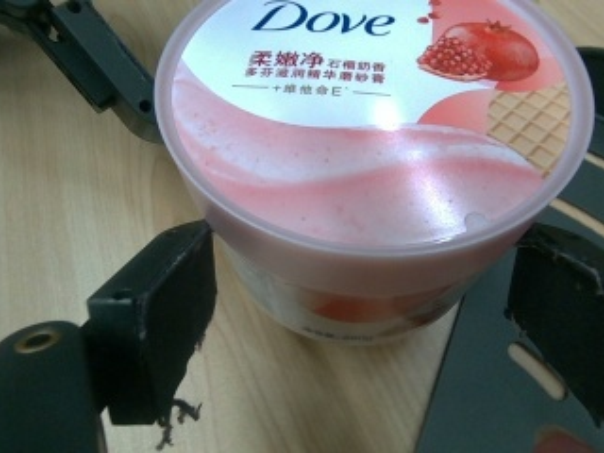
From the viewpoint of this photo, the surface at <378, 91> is 7.7 cm away.
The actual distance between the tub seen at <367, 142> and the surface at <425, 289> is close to 2.9 cm.
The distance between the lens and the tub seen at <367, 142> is 7.2 cm.
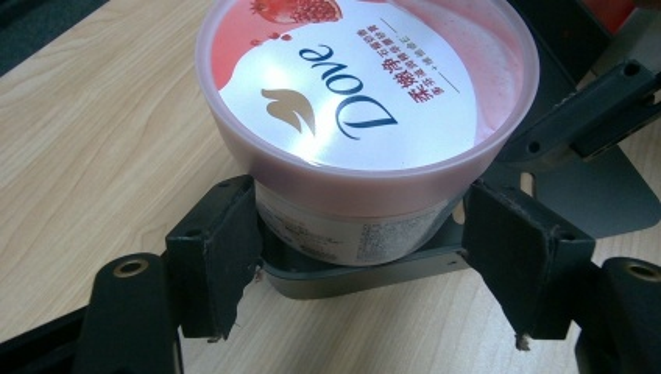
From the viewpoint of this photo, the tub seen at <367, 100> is 7.9 cm away.
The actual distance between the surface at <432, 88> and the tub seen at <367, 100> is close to 1.6 cm.
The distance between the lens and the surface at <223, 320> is 7.6 cm.
